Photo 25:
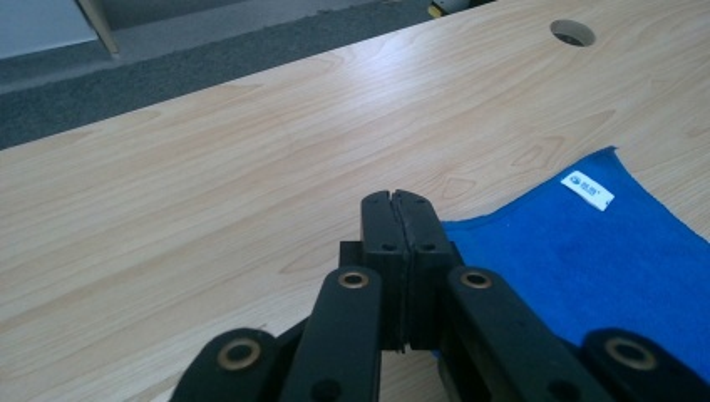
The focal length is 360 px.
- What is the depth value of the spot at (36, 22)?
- 102.0 centimetres
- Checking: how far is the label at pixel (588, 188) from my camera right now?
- 26.8 centimetres
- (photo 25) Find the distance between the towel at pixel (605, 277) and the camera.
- 23.4 centimetres
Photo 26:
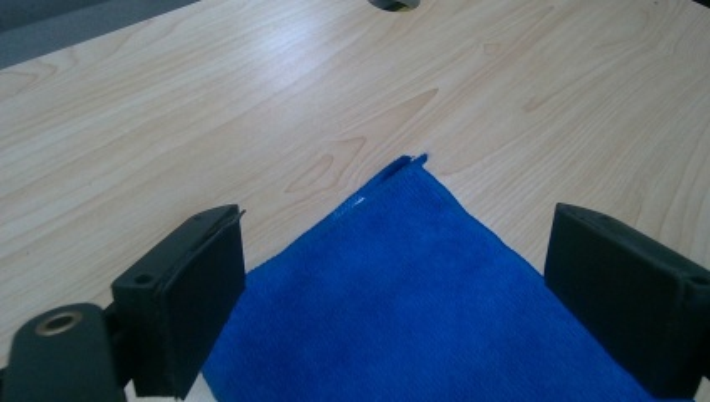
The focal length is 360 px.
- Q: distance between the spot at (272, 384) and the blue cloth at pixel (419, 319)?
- 6.9 centimetres
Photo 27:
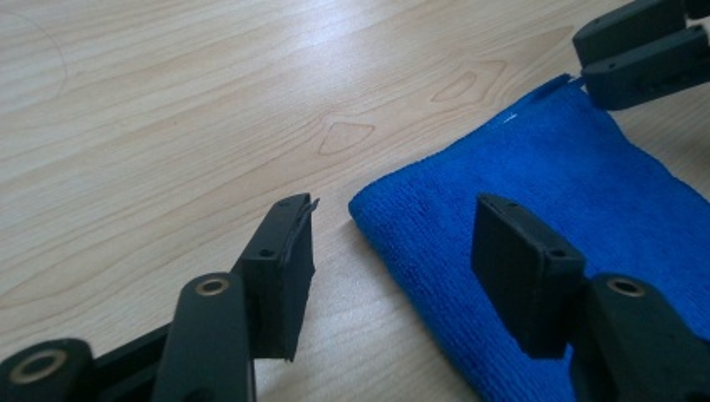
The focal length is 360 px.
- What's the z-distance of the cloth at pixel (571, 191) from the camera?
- 15.9 centimetres
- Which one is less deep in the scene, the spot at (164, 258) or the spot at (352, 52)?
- The spot at (164, 258)
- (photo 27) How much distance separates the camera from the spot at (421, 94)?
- 18.9 centimetres
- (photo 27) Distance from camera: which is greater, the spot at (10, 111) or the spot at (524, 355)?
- The spot at (10, 111)
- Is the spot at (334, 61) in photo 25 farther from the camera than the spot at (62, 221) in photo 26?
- Yes
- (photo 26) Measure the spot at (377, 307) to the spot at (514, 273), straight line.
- 7.3 centimetres
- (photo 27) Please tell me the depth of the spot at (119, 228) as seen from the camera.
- 13.4 centimetres
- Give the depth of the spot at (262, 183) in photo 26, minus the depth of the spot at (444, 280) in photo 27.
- 7.8 centimetres
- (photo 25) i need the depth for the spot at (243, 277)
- 22.3 centimetres
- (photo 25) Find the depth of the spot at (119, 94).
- 108.7 centimetres
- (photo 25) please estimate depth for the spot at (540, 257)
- 23.9 centimetres
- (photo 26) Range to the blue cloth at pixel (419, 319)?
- 16.7 centimetres
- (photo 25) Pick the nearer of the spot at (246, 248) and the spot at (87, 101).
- The spot at (246, 248)
